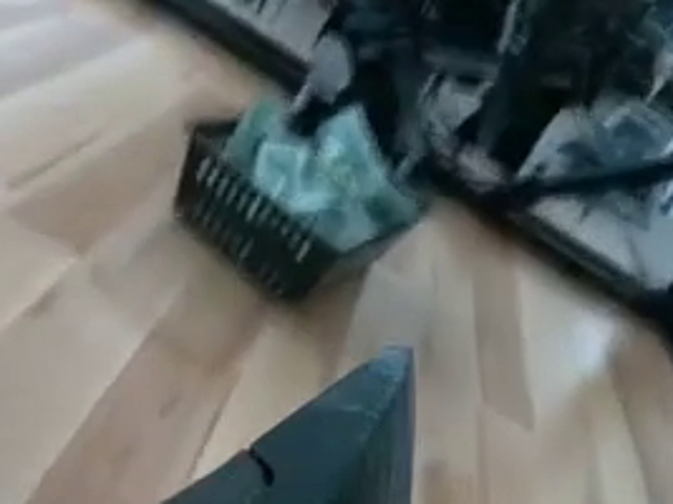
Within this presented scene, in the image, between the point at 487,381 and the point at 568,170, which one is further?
the point at 568,170

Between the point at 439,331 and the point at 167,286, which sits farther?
the point at 439,331

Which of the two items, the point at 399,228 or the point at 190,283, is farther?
the point at 399,228

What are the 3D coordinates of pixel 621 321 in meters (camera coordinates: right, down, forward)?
(0.269, 0.066, 0.741)

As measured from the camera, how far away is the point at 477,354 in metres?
0.53

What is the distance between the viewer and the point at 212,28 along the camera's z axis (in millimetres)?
734

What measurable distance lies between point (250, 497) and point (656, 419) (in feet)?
1.94

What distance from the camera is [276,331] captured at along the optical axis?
0.43 metres

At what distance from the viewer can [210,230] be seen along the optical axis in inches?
17.96

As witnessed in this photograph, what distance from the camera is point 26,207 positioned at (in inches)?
15.95

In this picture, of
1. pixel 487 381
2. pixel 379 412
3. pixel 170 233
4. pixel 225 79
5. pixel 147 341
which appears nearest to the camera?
pixel 379 412

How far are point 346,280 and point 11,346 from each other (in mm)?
221

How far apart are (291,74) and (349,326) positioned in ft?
1.16

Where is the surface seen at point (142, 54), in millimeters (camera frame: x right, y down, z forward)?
(-137, -144, 629)

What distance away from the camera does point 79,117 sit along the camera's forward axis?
1.653 feet

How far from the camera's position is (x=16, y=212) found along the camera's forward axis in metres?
0.40

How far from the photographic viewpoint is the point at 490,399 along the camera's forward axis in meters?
0.48

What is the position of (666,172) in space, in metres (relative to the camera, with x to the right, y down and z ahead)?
(0.325, -0.079, 0.765)

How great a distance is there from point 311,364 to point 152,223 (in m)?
0.11

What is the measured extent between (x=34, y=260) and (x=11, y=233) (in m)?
0.02

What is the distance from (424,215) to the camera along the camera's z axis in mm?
684

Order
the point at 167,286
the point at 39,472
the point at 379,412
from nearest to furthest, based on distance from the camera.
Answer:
1. the point at 379,412
2. the point at 39,472
3. the point at 167,286

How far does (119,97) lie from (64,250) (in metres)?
0.18
